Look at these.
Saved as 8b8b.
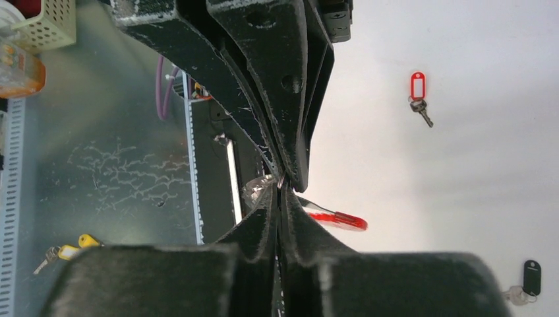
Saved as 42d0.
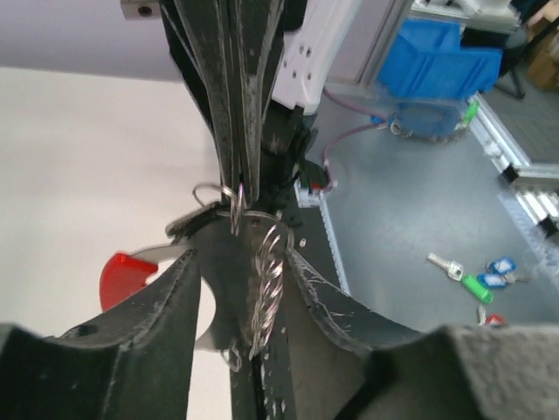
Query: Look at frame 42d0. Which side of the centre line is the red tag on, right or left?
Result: Left
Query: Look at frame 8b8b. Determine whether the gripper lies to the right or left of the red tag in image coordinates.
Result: Left
